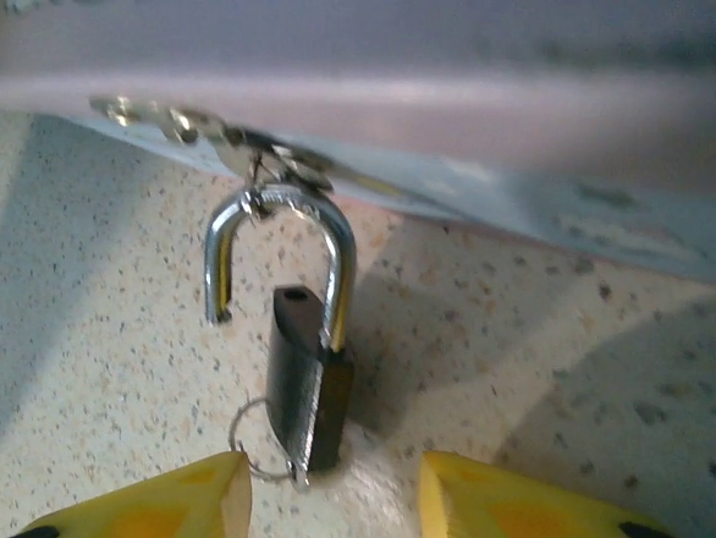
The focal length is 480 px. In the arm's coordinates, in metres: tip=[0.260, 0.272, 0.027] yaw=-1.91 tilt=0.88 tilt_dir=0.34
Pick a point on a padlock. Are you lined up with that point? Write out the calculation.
Padlock: at (309, 367)
Where the gripper would land if lowered straight down: (383, 464)
Error right in the image: about 0.000 m
Error up in the image: about 0.021 m
Image right, in the arm's axes = (cos(yaw), sin(yaw)) = (cos(-1.91), sin(-1.91)) = (-0.333, -0.943)
Image up, in the arm's axes = (-sin(yaw), cos(yaw)) = (0.943, -0.333)
Move = error right * image right + error up * image up = 0.000 * (-0.333, -0.943) + 0.021 * (0.943, -0.333) = (0.020, -0.007) m
Goal = tip + move = (0.260, 0.272) + (0.020, -0.007) = (0.280, 0.265) m
Distance to move = sqrt(0.020^2 + (-0.007)^2) = 0.021 m
Lined up (within 0.02 m)? 0.021 >= 0.02, so no
